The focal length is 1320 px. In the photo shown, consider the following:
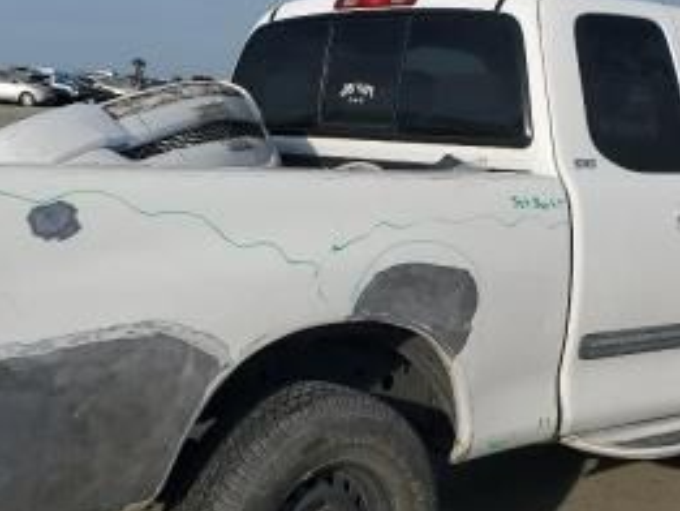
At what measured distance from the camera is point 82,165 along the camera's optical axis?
3112 millimetres

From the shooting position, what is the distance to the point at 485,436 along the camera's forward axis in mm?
3944

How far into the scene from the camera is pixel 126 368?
121 inches

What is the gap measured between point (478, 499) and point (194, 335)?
2490 mm

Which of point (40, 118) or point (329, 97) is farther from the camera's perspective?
point (329, 97)

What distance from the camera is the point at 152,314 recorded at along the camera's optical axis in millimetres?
3114

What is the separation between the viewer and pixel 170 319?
3147mm

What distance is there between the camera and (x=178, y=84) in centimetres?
423

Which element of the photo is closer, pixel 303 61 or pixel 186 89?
pixel 186 89

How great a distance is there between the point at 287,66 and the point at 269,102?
16 cm

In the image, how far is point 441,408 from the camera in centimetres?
397

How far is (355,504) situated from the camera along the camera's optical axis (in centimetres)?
371

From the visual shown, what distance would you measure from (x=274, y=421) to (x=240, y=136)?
1.07 meters

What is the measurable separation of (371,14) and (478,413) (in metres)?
1.73

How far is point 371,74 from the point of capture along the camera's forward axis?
488 cm

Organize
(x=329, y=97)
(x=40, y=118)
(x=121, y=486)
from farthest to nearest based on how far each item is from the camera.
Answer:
1. (x=329, y=97)
2. (x=40, y=118)
3. (x=121, y=486)

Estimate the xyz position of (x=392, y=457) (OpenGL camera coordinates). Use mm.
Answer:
(145, -561, -3640)

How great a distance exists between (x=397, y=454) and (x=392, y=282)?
487 mm

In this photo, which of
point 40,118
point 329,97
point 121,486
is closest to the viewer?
point 121,486

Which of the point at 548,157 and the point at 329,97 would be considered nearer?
the point at 548,157

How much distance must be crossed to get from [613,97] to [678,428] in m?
1.20

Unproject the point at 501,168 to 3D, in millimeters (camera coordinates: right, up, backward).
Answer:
(526, 283, -4284)

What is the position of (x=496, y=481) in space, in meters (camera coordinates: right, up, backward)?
(0.67, -0.97, -5.62)
